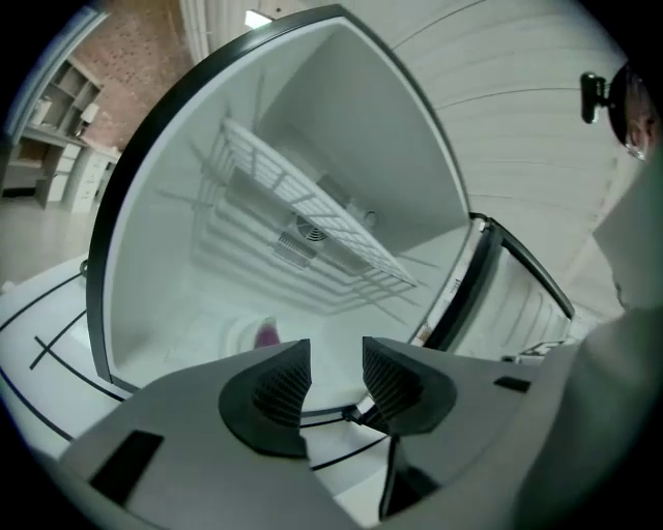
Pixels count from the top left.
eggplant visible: 1.
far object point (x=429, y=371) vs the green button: No green button in this image.
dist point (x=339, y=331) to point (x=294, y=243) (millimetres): 236
